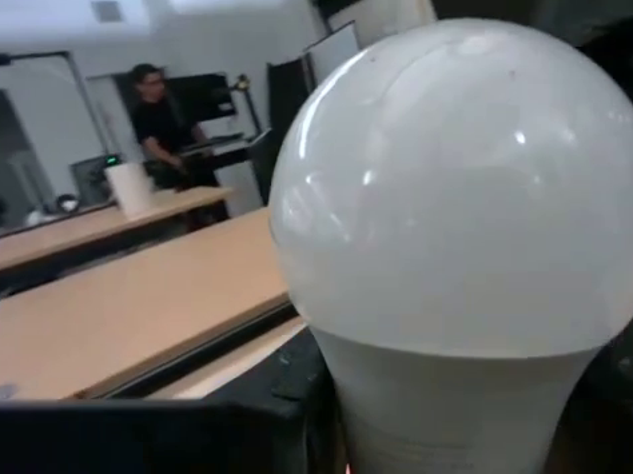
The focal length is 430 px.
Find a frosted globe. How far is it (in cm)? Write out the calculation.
Pixel: (465, 194)
Opposite edges: (468, 20), (468, 355)
Apparent size = 355 - 20 = 335 px
Actual size ≈ 5.1 cm
Depth = focal length · actual size / apparent size = 430 · 5.1 / 335 = 6.5 cm
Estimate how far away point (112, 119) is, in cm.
336.8
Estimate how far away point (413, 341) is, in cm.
6.2
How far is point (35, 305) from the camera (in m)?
0.866
